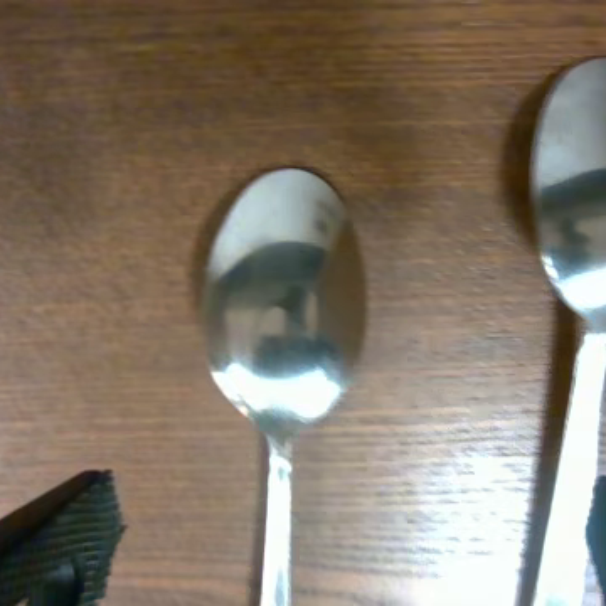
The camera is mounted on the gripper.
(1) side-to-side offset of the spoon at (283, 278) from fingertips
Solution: 1.7 cm to the left.
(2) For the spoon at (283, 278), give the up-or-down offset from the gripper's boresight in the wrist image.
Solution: 1.8 cm up.
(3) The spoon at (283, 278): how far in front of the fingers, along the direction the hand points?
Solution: 5.7 cm.
